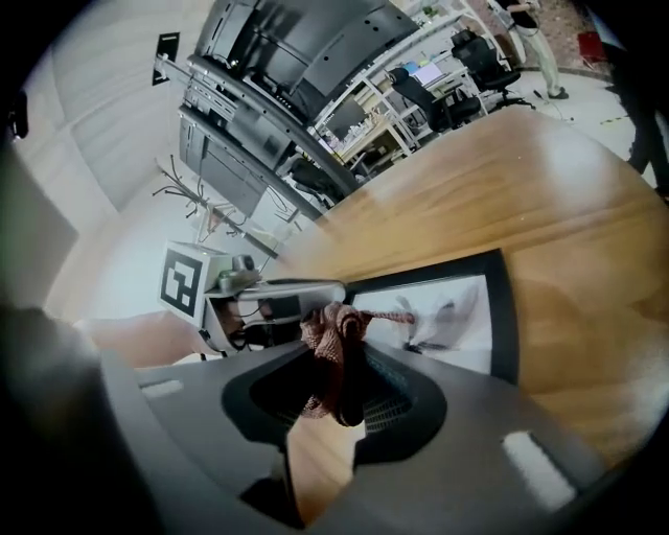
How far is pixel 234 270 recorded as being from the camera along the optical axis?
0.537 feet

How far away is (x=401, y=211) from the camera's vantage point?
21.7 centimetres

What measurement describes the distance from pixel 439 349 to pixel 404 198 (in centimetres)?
22.6

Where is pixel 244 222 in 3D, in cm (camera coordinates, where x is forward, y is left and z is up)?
(102.2, 67.1, 31.2)

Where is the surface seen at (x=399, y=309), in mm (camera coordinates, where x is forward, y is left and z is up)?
(124, -52, -37)

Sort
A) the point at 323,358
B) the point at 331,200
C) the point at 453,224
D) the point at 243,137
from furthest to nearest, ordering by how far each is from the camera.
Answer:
the point at 331,200 > the point at 243,137 > the point at 453,224 > the point at 323,358

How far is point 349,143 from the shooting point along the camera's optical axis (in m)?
1.94

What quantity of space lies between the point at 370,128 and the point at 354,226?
2.09 meters

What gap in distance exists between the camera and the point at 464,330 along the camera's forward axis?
7.8cm

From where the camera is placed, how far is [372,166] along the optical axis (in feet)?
8.78

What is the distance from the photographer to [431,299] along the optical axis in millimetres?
108

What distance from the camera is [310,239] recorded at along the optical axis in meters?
0.49

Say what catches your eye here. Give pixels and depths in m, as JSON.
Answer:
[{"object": "pinkish-brown cloth", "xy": [326, 339], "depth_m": 0.095}]

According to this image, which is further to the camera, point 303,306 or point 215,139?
point 215,139

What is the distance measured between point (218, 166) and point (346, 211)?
2.671 ft

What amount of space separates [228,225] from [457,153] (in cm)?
120.5

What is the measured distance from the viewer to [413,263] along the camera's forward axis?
0.499 feet

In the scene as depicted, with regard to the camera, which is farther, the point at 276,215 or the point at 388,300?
the point at 276,215
